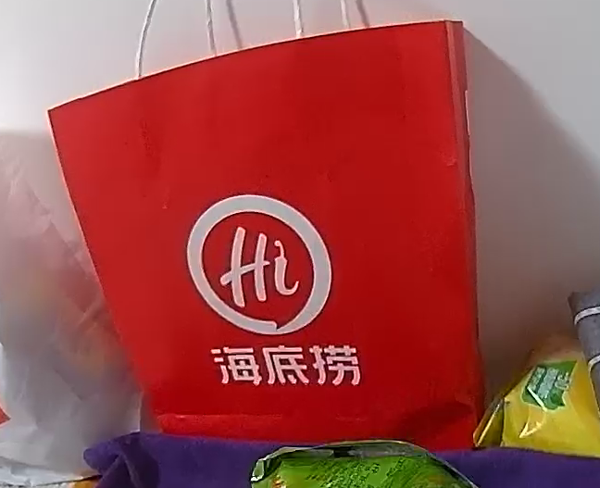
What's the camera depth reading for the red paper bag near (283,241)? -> 11.9 inches
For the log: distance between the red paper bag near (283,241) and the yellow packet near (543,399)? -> 7.2 inches
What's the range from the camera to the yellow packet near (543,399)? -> 12.4 inches
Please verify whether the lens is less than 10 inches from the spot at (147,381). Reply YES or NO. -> NO
